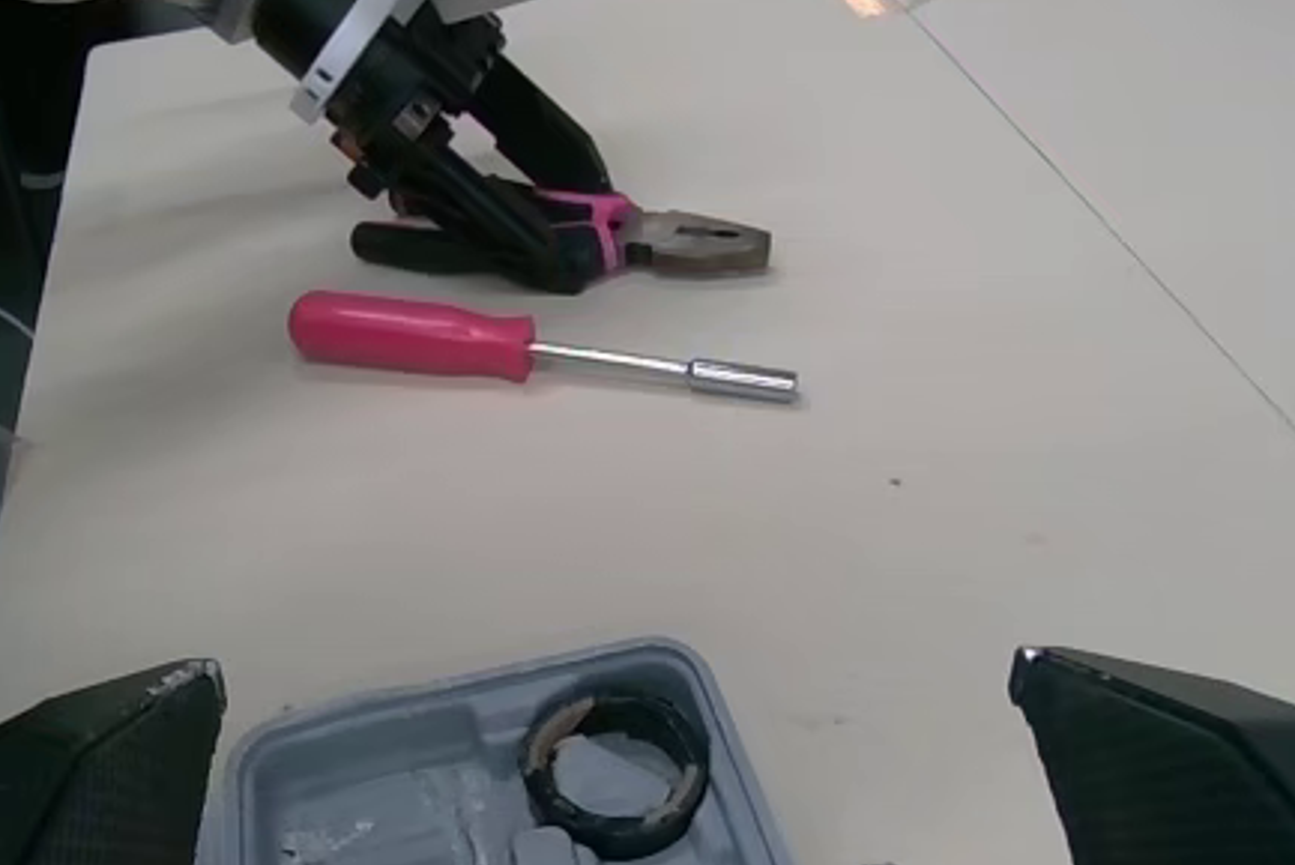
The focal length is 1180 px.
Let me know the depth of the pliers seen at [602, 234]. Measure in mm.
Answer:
441 mm
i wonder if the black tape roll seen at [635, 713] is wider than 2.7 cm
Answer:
yes
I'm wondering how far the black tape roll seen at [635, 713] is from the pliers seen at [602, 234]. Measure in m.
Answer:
0.209 m
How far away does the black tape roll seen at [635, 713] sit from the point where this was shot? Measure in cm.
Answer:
31.2 cm
